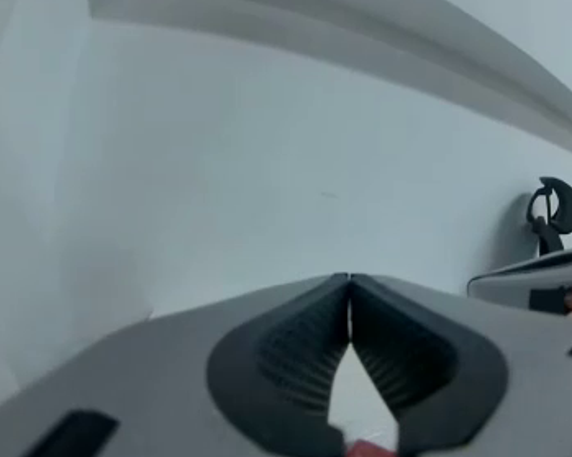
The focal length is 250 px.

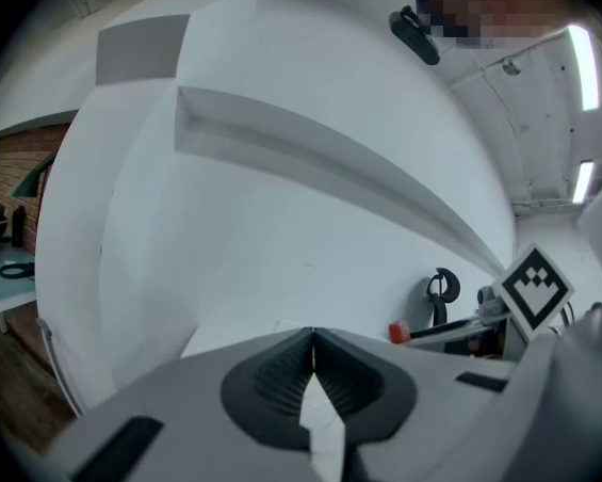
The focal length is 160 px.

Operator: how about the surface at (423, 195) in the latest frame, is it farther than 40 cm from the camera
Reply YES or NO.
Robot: YES.
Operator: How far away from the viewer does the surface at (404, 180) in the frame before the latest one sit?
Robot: It's roughly 53.1 cm from the lens.
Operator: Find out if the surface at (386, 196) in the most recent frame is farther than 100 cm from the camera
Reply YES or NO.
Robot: NO.
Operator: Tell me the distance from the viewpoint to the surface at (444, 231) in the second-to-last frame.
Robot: About 59.2 cm from the camera.
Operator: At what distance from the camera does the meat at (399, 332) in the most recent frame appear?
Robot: The camera is 14.7 cm from the meat at (399, 332) in the most recent frame.
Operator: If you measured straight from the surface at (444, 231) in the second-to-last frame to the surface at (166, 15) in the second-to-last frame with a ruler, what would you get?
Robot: Roughly 83.7 cm.
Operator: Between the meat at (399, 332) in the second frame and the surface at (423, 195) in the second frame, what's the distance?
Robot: ~75.7 cm
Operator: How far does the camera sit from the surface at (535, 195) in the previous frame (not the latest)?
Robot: The surface at (535, 195) in the previous frame (not the latest) sits about 53.9 cm away.
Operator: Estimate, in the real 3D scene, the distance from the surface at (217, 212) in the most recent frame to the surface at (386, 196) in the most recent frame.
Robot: The distance is about 70.8 cm.
